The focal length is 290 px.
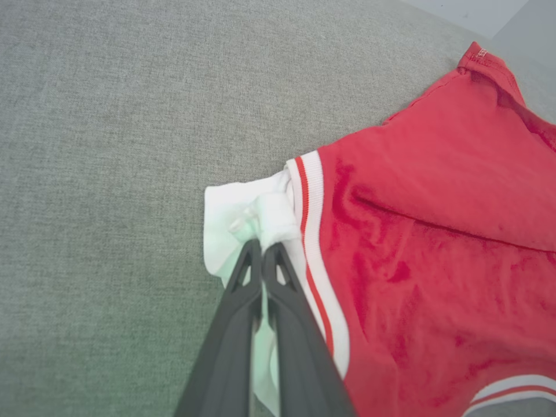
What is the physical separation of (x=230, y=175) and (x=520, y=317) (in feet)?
0.67

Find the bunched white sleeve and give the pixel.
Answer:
(247, 215)

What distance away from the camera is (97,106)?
146 millimetres

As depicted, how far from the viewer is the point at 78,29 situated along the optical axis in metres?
0.16

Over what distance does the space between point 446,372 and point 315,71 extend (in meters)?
0.20

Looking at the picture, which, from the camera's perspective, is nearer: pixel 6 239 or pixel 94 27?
pixel 6 239

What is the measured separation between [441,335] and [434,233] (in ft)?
0.20

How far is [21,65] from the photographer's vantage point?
14.3cm

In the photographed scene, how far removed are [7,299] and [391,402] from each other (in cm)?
17.6

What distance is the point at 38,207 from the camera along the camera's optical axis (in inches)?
4.84

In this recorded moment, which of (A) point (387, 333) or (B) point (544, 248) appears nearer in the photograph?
(A) point (387, 333)

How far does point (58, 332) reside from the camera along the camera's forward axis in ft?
0.37

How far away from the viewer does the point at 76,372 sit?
0.366 ft

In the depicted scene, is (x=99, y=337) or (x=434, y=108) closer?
(x=99, y=337)

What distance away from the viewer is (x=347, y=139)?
0.554 feet

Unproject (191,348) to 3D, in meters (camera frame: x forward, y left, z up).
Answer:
(0.126, 0.038, -0.062)

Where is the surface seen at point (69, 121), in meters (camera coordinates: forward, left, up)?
(0.139, 0.106, 0.044)

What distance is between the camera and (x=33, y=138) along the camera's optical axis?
13.1 centimetres
